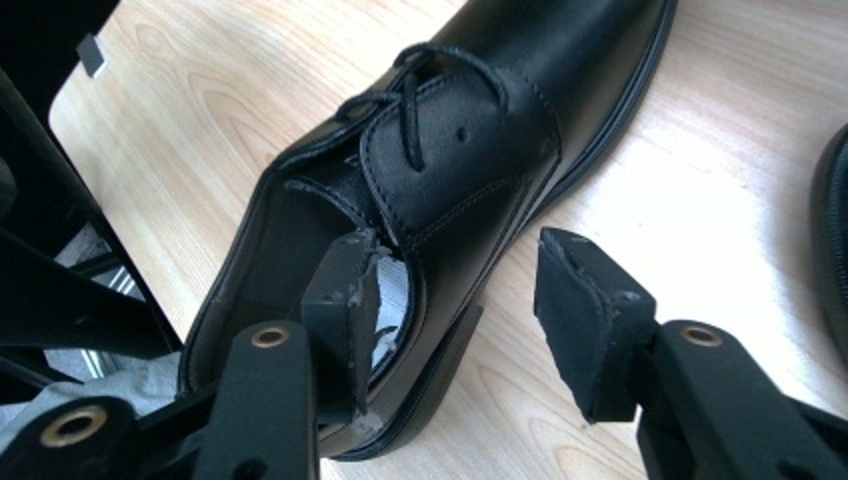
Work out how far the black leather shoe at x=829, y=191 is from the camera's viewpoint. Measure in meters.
The black leather shoe at x=829, y=191 sits about 0.140 meters away.

